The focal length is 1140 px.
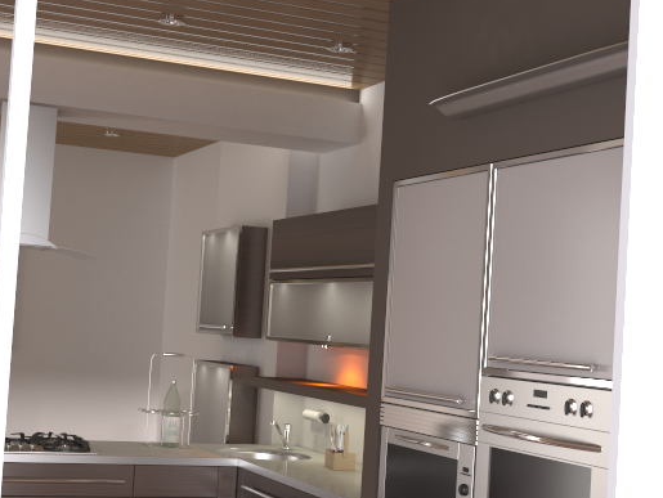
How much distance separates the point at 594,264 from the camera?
303cm

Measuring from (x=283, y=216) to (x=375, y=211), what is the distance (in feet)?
4.35

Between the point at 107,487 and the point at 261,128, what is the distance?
1801mm

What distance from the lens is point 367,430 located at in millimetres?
4026

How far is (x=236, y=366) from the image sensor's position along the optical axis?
19.9 feet

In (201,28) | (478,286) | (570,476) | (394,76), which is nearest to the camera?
(570,476)

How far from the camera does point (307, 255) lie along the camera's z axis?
5.29 metres

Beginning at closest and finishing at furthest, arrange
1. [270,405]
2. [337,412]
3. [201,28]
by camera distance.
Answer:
1. [201,28]
2. [337,412]
3. [270,405]

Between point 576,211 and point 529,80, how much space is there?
38cm

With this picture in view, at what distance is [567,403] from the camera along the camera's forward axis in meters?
3.03

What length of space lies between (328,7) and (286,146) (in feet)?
5.26

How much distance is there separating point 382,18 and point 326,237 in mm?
1139

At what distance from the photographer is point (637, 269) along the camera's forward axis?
1989mm

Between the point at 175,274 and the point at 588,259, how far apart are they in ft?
17.3

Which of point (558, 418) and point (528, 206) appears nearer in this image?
point (558, 418)

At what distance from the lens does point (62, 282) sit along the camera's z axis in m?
7.86

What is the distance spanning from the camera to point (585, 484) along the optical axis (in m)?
2.97

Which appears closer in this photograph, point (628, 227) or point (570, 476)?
point (628, 227)

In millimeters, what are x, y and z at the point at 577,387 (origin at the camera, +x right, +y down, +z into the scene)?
(632, 361, 3025)

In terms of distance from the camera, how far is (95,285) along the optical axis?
314 inches

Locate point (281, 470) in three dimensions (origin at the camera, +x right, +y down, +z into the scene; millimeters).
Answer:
(-216, 949, 4881)

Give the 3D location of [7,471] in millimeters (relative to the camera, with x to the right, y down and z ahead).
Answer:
(-1373, 945, 4722)
